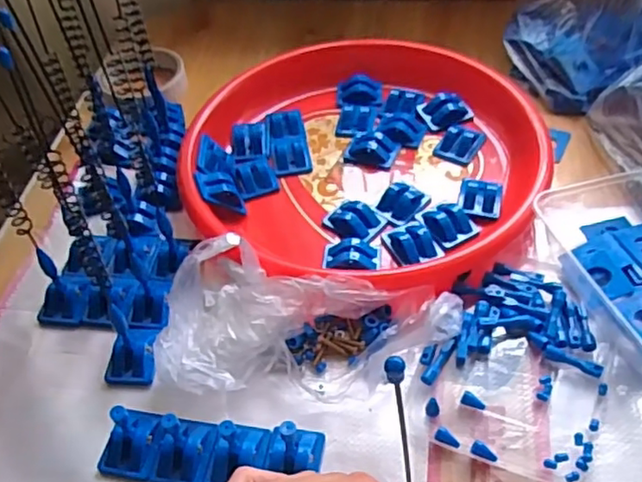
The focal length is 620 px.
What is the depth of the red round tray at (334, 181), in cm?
52.6
